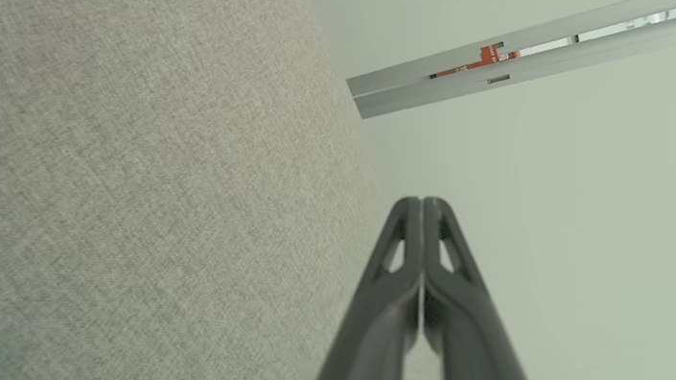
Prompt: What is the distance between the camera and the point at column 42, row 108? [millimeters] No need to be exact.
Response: ~164 millimetres

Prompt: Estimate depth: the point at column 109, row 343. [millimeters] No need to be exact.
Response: ~170 millimetres

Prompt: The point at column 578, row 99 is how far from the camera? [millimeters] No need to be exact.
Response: ~681 millimetres

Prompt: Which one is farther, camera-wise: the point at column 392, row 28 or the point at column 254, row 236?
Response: the point at column 392, row 28

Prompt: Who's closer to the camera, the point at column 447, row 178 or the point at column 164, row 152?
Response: the point at column 164, row 152

